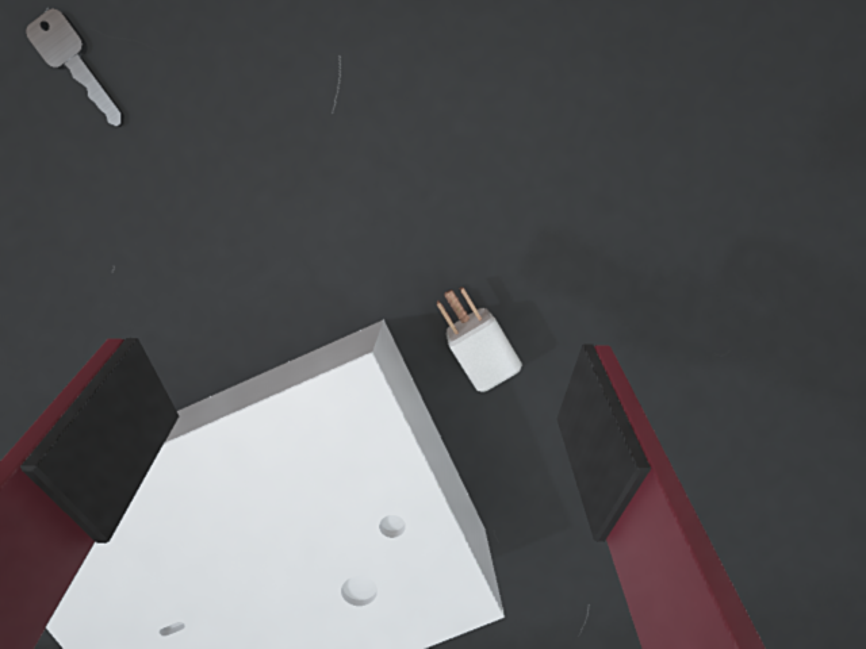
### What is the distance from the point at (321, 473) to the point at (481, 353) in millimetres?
85

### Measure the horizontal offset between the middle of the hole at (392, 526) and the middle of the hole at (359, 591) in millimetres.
36

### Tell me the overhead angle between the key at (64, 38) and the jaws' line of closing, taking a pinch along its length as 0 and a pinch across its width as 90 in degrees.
57

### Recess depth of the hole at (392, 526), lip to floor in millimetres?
4

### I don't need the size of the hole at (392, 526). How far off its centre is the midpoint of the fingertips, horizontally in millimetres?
93

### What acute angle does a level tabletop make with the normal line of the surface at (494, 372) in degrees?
89

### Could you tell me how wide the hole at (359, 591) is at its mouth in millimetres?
16

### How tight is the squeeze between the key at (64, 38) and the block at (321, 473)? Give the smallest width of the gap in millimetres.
132

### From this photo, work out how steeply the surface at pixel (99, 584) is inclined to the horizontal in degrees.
0

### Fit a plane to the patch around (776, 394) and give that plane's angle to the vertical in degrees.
90

